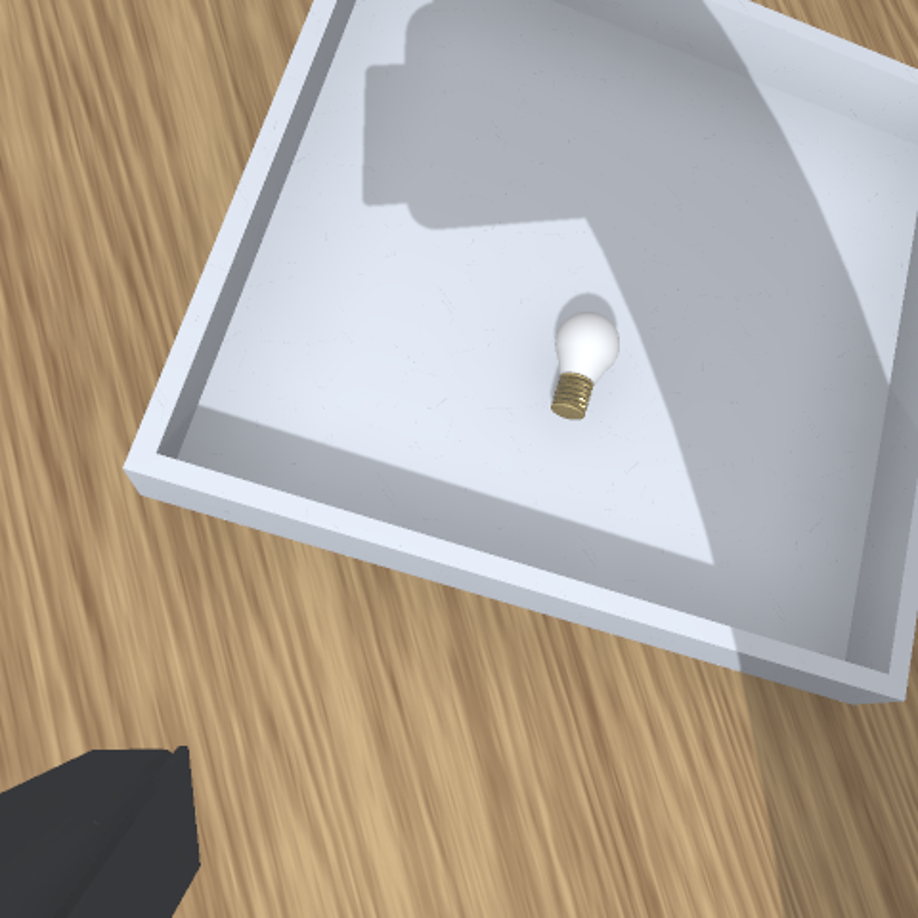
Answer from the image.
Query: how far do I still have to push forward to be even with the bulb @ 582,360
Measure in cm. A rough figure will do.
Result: 25 cm.
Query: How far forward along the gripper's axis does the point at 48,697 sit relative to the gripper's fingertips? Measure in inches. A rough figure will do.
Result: 7 in in the pointing direction.
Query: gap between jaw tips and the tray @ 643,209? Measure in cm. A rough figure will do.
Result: 31 cm from the fingertips.
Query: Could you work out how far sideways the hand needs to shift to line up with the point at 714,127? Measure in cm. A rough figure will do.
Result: Roughly 5 cm right for the point at 714,127.
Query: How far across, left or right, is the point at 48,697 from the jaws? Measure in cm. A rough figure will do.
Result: It comes to 15 cm left.
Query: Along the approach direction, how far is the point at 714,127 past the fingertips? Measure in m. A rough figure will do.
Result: Looks like 0.33 m.
